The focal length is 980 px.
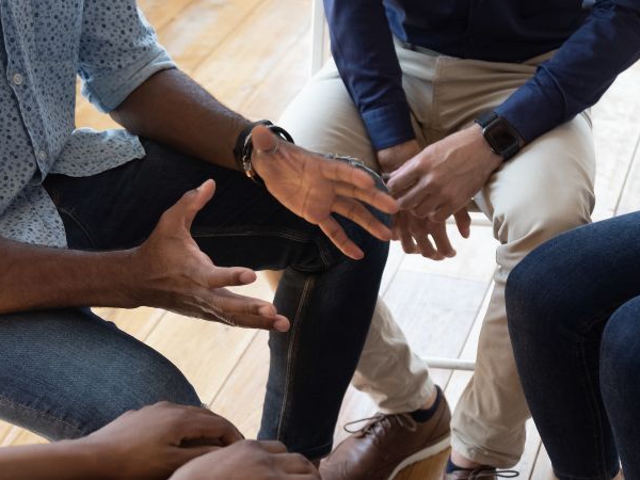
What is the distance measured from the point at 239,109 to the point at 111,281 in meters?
1.52

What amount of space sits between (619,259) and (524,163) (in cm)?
25

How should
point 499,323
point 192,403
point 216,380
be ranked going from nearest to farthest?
point 192,403, point 499,323, point 216,380

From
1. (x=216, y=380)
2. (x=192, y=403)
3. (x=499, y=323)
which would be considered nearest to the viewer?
(x=192, y=403)

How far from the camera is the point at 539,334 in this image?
1248 mm

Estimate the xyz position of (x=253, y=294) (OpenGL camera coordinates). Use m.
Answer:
(-0.14, -0.11, -2.05)

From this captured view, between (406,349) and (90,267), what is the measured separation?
59 cm

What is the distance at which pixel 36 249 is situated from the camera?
1206 millimetres

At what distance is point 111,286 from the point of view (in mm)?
1203

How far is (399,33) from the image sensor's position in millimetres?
1597

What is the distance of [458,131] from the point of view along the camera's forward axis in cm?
149

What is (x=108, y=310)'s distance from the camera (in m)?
2.02

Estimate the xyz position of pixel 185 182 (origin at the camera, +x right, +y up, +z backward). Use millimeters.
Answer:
(-188, 79, -1372)

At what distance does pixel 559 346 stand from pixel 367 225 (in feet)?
0.96

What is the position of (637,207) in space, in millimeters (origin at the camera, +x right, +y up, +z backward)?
(742, 76, -2270)

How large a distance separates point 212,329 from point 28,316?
2.58ft

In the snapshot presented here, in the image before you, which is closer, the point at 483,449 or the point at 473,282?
the point at 483,449

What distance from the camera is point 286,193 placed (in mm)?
1321

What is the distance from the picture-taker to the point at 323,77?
1.62m

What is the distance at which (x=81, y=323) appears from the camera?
3.92 ft

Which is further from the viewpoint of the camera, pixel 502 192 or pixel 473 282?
pixel 473 282

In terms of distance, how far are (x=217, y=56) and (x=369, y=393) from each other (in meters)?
1.62
